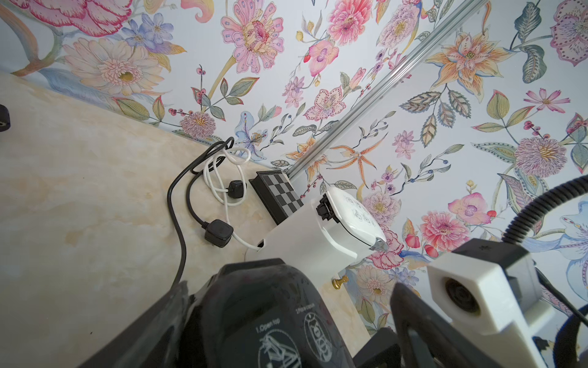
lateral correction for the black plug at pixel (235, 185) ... left
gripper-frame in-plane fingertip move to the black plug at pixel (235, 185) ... left by 13.3 cm, down by 15.0 cm
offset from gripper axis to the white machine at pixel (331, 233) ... right by 6.6 cm, down by 13.5 cm
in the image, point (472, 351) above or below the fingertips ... below
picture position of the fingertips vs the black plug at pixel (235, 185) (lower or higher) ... lower
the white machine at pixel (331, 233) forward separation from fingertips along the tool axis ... 19.9 cm
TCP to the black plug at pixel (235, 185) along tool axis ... 37.6 cm
